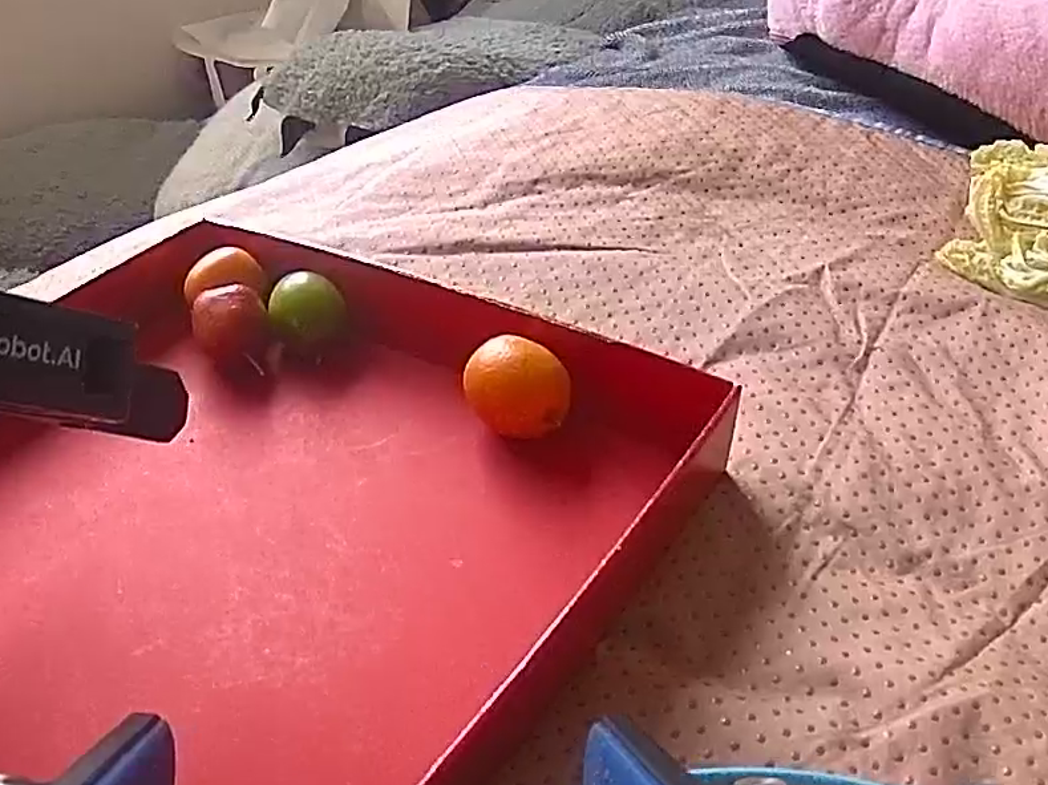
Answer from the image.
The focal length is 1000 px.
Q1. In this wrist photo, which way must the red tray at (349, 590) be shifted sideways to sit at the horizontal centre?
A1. right

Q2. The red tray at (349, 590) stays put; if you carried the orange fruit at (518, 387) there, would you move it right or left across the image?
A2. left

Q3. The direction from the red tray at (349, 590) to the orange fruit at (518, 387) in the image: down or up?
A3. up

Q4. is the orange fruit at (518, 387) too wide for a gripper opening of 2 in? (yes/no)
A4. no

